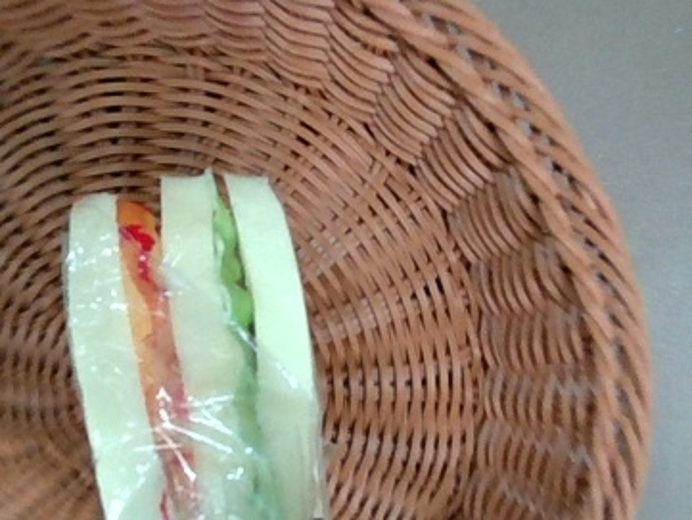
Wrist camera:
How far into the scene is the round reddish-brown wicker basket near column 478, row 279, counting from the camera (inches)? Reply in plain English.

The round reddish-brown wicker basket near column 478, row 279 has a depth from the camera of 9.4 inches.

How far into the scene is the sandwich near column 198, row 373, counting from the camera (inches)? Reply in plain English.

The sandwich near column 198, row 373 has a depth from the camera of 5.6 inches.

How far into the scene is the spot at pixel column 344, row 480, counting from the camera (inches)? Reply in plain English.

The spot at pixel column 344, row 480 has a depth from the camera of 9.6 inches.

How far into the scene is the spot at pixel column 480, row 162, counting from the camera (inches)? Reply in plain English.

The spot at pixel column 480, row 162 has a depth from the camera of 8.3 inches.

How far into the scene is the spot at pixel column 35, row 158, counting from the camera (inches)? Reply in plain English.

The spot at pixel column 35, row 158 has a depth from the camera of 9.4 inches.

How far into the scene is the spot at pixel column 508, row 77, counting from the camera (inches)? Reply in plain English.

The spot at pixel column 508, row 77 has a depth from the camera of 7.6 inches.

